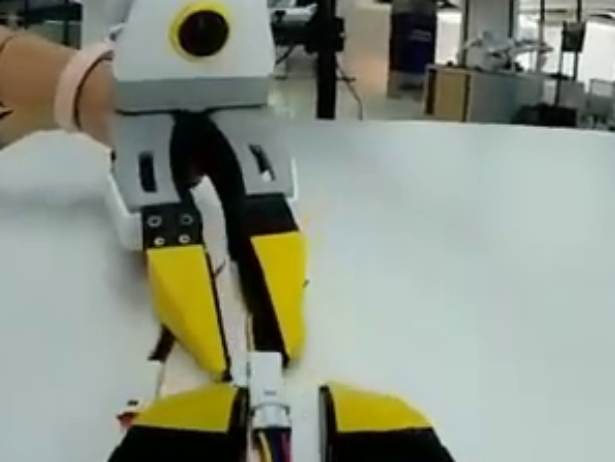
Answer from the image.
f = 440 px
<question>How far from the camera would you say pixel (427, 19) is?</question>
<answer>About 507.7 cm from the camera.</answer>
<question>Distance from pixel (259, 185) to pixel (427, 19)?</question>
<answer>581.6 cm</answer>
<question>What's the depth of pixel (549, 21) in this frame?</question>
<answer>It's roughly 491.6 cm from the lens.</answer>
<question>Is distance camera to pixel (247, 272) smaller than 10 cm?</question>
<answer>Nope</answer>
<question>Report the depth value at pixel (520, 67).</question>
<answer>It's about 456.7 cm away.</answer>
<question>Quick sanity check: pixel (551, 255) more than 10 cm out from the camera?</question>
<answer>Yep</answer>
